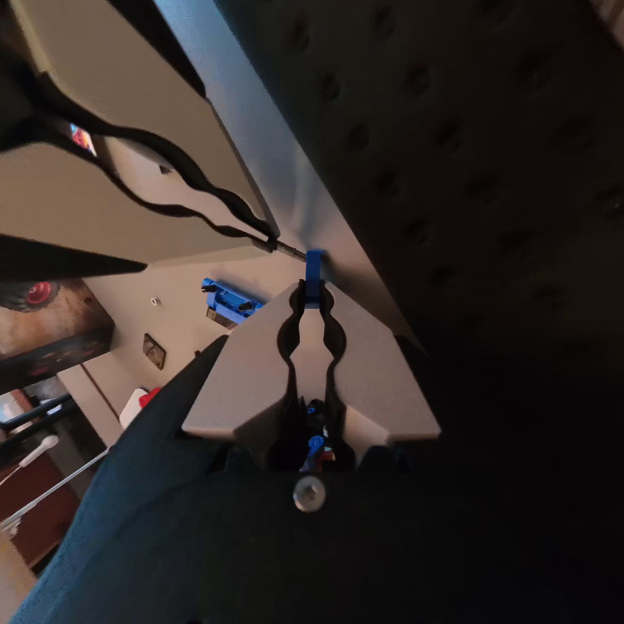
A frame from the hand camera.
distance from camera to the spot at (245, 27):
112 millimeters.
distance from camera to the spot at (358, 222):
118 millimeters.
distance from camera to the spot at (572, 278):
88 millimeters.
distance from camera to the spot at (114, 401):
411 millimeters.
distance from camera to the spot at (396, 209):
107 millimeters.
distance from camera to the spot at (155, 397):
73 millimeters.
